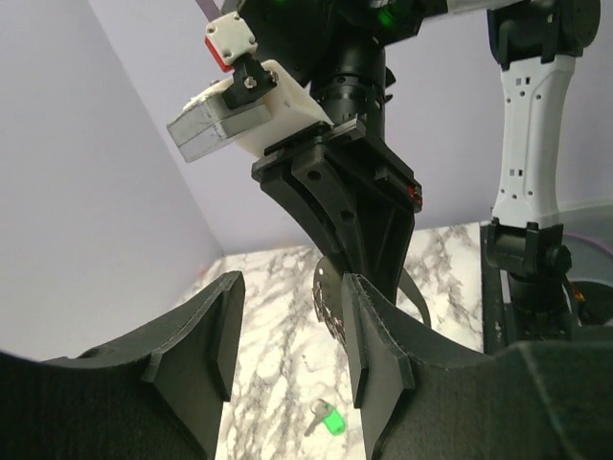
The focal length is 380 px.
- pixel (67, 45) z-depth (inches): 31
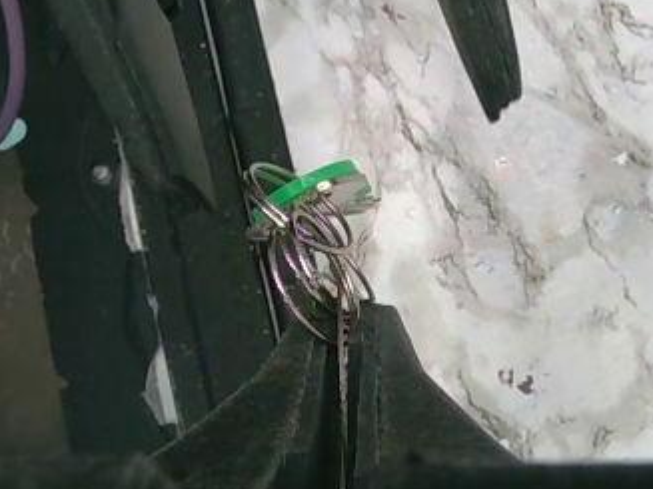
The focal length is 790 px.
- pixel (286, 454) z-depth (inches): 3
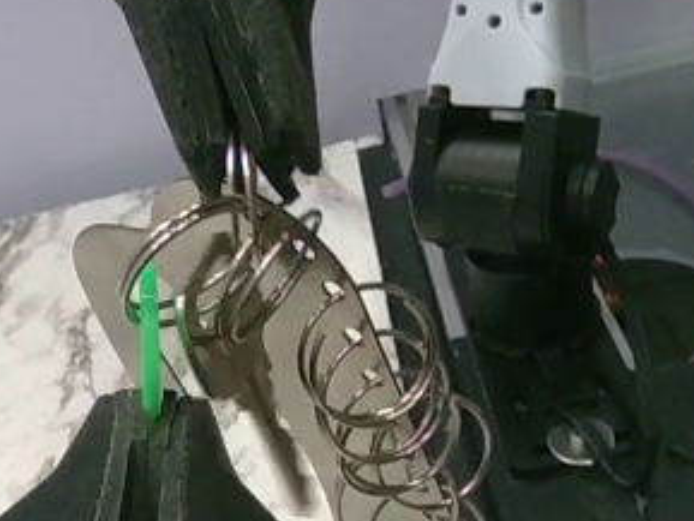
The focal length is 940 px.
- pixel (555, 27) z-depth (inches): 17
